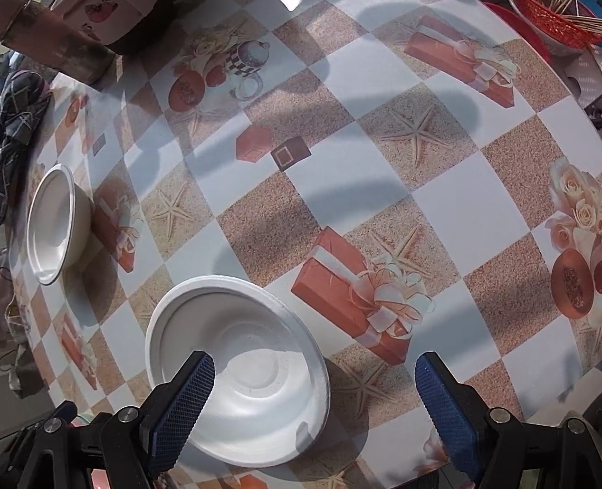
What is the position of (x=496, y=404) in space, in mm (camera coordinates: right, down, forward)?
(140, 111, 152)

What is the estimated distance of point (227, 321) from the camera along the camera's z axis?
199 millimetres

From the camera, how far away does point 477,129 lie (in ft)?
0.546

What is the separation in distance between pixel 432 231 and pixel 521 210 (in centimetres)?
6.9

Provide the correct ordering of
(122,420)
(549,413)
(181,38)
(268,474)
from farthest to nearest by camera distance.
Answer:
(181,38) > (268,474) > (549,413) > (122,420)

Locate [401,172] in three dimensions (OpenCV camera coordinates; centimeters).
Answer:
(6.6, -4.9, 18.3)

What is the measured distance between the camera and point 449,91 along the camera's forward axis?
172 millimetres

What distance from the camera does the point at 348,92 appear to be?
0.195 meters

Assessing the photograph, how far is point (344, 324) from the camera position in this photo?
189 millimetres

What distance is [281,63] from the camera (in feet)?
0.694

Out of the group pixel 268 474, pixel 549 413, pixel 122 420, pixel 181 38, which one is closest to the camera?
pixel 122 420

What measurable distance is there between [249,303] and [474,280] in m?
0.148

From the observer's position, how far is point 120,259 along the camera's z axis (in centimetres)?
24.7

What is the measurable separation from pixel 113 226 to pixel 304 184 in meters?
0.199

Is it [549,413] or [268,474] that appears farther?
[268,474]

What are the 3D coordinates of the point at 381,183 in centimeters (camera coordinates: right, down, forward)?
(5.2, -4.1, 18.7)

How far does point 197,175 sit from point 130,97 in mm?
160

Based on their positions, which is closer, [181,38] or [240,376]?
[240,376]

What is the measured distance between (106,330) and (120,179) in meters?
0.157

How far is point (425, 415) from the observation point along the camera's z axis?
0.168 metres

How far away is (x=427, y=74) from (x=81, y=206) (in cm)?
32.8

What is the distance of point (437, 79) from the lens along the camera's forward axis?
0.175 meters

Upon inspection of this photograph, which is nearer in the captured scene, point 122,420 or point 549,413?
point 122,420
